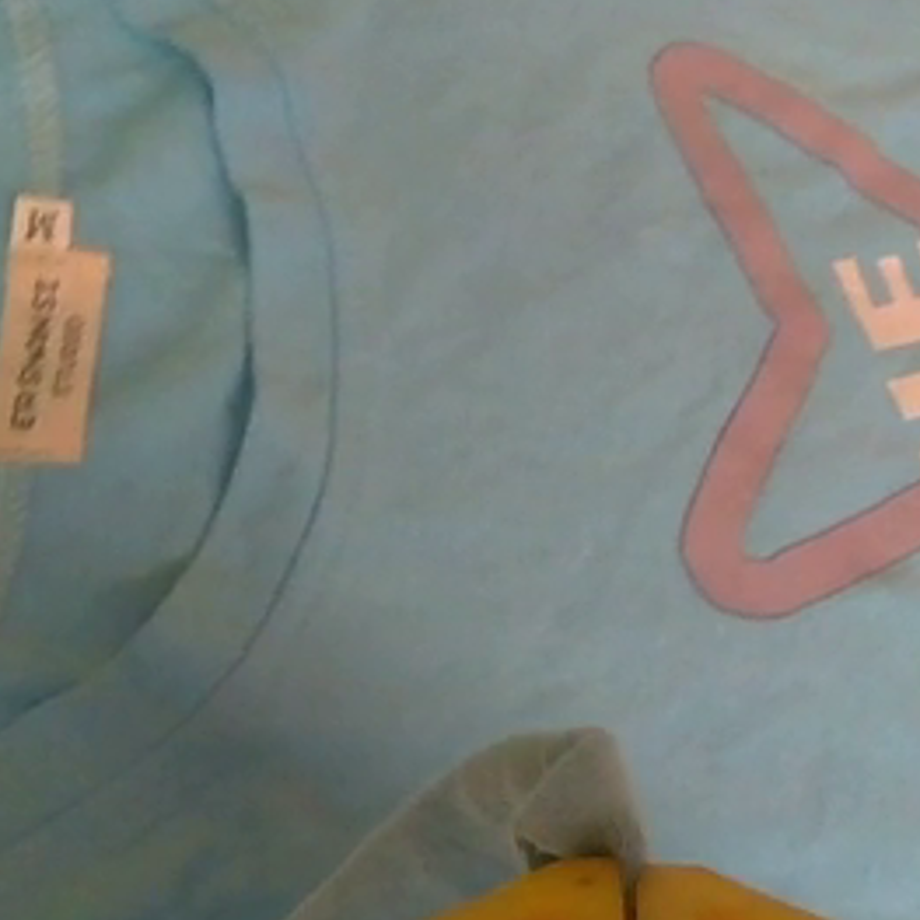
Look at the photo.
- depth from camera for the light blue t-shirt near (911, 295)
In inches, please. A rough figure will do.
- Around 12 inches.
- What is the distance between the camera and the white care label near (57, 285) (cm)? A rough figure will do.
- Roughly 24 centimeters.
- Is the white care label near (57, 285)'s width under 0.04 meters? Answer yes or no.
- Yes.
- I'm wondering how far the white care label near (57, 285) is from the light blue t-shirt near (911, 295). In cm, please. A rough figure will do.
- Roughly 18 centimeters in a straight line.
